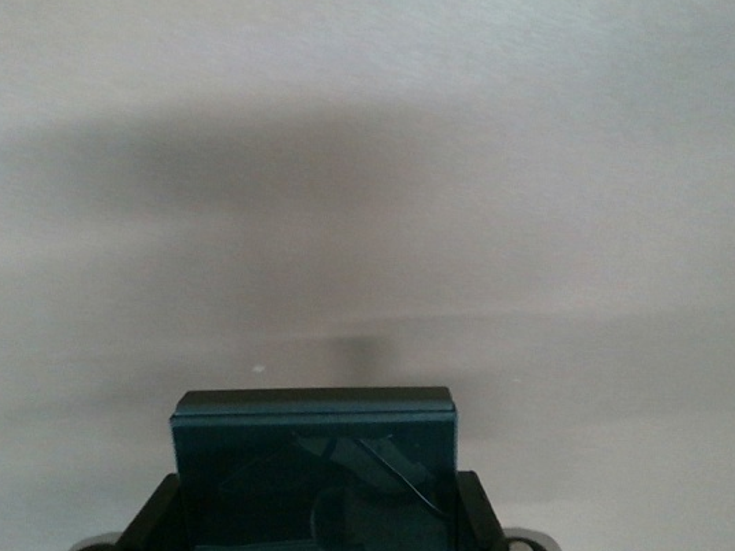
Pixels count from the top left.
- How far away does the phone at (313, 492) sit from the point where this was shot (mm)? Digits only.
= 136
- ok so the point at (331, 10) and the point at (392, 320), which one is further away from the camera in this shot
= point at (392, 320)
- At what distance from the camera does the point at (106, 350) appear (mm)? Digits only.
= 189
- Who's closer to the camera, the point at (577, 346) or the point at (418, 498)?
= point at (418, 498)
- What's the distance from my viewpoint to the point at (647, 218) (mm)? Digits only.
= 173
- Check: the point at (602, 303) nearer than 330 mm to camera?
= yes
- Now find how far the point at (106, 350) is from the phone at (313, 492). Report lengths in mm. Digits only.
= 101
